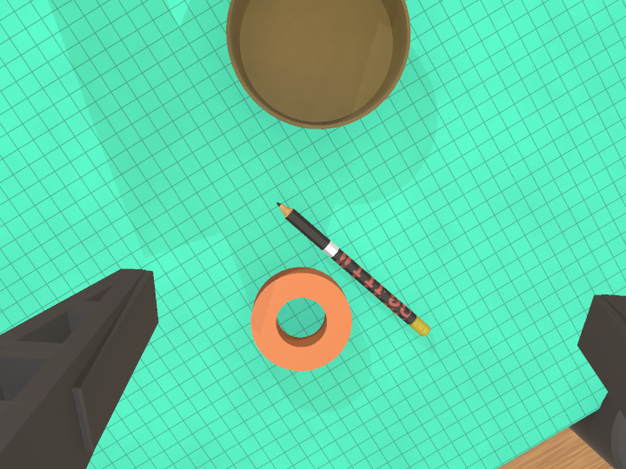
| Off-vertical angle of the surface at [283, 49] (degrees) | 90° |
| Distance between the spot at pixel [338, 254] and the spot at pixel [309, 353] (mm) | 65 millimetres |
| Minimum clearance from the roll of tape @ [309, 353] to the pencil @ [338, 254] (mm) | 10 millimetres |
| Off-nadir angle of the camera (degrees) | 8° |
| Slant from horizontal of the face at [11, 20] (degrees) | 0° |
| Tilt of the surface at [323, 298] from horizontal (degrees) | 0° |
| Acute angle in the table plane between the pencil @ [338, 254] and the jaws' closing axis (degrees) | 38° |
